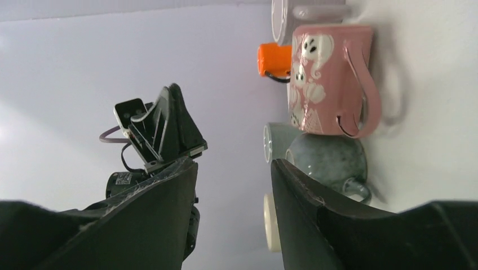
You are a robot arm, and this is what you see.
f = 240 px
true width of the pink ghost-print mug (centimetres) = 8.6
